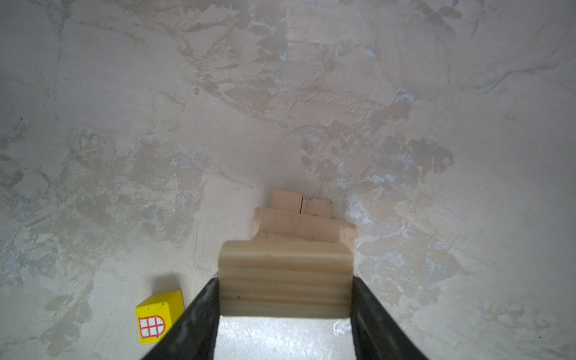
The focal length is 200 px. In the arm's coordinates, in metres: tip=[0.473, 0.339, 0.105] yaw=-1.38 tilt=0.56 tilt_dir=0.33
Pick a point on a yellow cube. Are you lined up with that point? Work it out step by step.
Yellow cube: at (160, 309)
Where the gripper would land: (282, 293)
Gap right in the picture ≈ -0.103 m
Gap up in the picture ≈ -0.043 m
Picture right, in the arm's axes = (cos(yaw), sin(yaw)) = (cos(-1.38), sin(-1.38)) = (0.190, -0.982)
Picture up, in the arm's axes = (-sin(yaw), cos(yaw)) = (0.982, 0.190)
Move = gap right × picture right + gap up × picture up = -0.103 × (0.190, -0.982) + (-0.043) × (0.982, 0.190) = (-0.062, 0.093) m
Goal = tip + move = (0.473, 0.339) + (-0.062, 0.093) = (0.411, 0.432) m
Length of the move = √((-0.062)² + 0.093²) = 0.112 m
Lined up (within 0.02 m)? 0.112 ≥ 0.02, so no
